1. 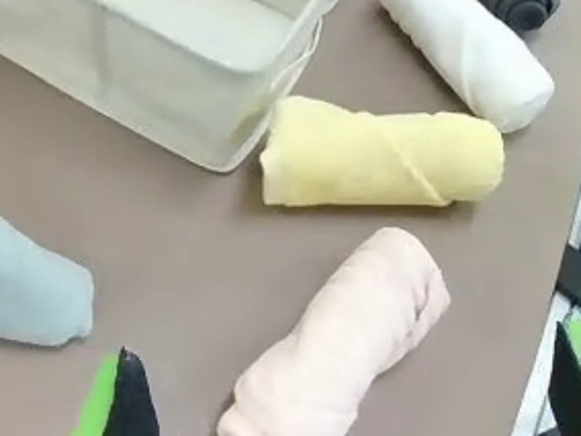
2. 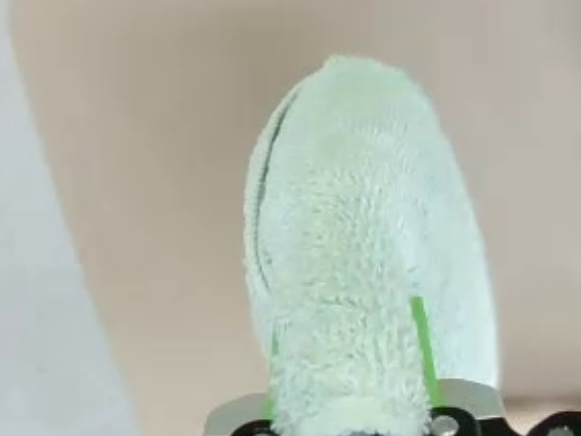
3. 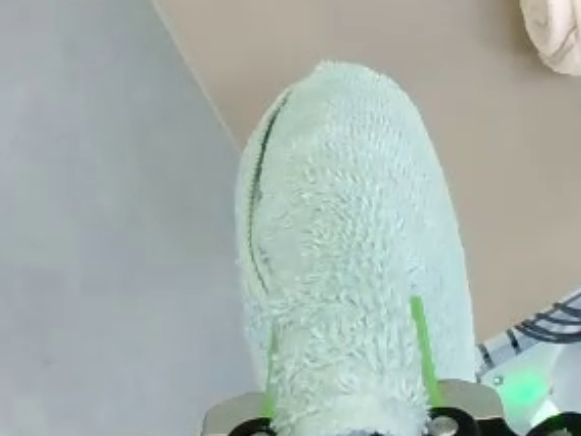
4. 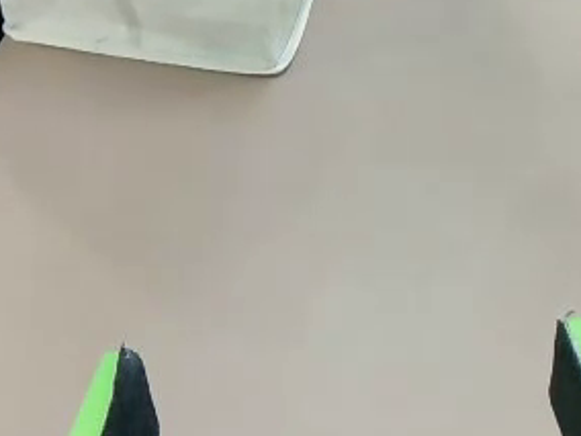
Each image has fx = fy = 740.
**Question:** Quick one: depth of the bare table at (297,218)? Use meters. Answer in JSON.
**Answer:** {"result_m": 0.56}

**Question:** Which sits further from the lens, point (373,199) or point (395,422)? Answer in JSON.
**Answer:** {"result": "point (373,199)"}

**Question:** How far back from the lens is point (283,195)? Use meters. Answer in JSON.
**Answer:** {"result_m": 0.57}

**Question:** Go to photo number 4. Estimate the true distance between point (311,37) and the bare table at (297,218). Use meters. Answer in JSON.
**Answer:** {"result_m": 0.18}

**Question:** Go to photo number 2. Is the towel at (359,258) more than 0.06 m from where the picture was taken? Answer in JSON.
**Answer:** {"result": true}

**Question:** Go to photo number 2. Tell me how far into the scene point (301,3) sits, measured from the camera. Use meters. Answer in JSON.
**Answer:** {"result_m": 0.43}

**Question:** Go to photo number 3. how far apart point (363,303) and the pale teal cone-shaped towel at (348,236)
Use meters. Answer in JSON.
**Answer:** {"result_m": 0.02}

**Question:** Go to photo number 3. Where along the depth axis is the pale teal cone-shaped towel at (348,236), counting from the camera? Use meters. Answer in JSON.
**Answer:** {"result_m": 0.14}

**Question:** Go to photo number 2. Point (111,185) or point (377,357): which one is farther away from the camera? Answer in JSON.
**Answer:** {"result": "point (111,185)"}

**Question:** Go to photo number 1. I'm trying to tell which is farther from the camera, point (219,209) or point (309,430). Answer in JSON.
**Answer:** {"result": "point (219,209)"}

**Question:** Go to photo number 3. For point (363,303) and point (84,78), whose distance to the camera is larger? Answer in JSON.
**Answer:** {"result": "point (84,78)"}

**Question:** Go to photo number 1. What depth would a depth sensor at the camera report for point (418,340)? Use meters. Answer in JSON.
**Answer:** {"result_m": 0.58}

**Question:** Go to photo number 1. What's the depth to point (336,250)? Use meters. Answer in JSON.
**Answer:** {"result_m": 0.65}

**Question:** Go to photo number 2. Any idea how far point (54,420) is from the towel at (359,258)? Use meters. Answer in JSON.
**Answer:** {"result_m": 1.71}

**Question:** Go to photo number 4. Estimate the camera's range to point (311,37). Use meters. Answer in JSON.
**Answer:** {"result_m": 0.65}

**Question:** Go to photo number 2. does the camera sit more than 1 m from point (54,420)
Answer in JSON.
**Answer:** {"result": true}

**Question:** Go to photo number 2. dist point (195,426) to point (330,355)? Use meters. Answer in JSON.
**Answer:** {"result_m": 0.45}

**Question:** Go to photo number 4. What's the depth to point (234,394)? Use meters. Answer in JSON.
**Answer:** {"result_m": 0.49}

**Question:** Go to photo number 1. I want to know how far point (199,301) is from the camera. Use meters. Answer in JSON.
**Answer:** {"result_m": 0.60}

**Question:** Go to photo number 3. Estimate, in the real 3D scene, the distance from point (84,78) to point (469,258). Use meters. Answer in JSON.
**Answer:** {"result_m": 1.00}

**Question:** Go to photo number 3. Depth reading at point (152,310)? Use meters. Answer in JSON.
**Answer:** {"result_m": 1.46}

